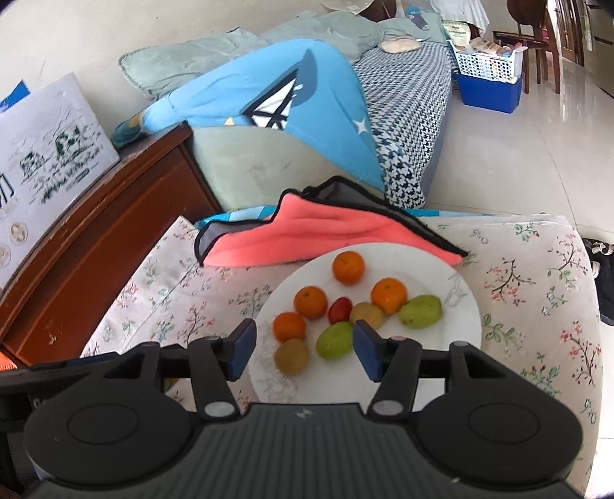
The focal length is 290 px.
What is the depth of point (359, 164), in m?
0.356
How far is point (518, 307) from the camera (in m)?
0.206
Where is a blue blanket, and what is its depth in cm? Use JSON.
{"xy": [269, 96], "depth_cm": 32.7}
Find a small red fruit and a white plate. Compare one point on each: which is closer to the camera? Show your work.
Small red fruit: pixel (339, 311), depth ~ 24.9 cm
White plate: pixel (457, 329), depth ~ 20.5 cm
Depths: 20.5 < 24.9
Answer: white plate
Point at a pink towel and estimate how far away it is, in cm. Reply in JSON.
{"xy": [330, 233], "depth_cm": 33.4}
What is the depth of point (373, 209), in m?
0.314
